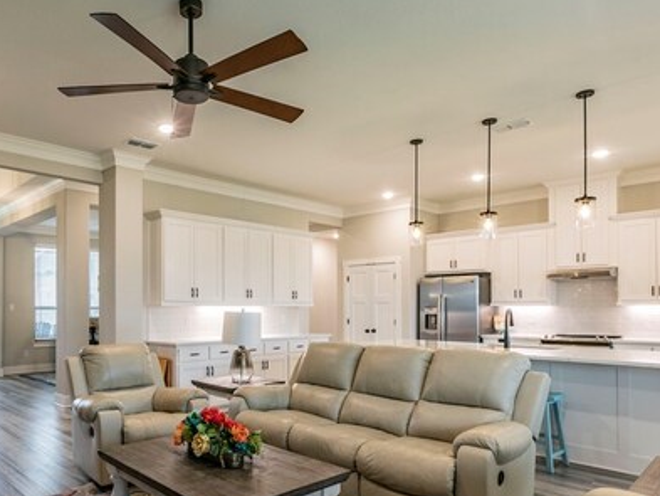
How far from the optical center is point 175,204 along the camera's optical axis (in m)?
6.07

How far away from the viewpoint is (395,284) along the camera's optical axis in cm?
787

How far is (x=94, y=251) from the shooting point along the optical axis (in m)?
9.37

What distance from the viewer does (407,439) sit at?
3244 millimetres

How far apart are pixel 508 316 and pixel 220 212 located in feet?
12.2

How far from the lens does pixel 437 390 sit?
3.49 m

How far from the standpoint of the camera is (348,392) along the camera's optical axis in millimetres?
3898

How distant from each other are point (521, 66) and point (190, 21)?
7.51 ft

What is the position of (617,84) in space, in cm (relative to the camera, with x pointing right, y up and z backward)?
(208, 118, -419)

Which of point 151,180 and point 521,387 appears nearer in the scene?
point 521,387

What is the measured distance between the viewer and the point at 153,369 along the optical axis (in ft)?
13.7

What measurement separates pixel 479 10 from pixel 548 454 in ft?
10.4

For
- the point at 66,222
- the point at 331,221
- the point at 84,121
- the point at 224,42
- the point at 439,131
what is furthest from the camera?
the point at 331,221

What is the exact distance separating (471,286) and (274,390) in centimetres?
409

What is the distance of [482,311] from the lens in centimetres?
731

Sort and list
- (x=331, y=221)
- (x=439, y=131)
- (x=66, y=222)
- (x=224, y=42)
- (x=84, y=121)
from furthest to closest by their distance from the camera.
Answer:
(x=331, y=221) > (x=66, y=222) > (x=439, y=131) > (x=84, y=121) > (x=224, y=42)

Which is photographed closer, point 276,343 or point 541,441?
point 541,441

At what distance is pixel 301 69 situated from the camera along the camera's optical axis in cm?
361

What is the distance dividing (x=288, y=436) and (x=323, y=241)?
239 inches

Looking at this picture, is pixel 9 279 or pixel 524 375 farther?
pixel 9 279

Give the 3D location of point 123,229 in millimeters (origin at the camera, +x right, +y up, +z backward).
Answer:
(-2238, 199, -5213)

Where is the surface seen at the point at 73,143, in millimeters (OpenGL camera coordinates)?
(-2599, 1051, -4864)

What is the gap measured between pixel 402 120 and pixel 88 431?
3.69 m
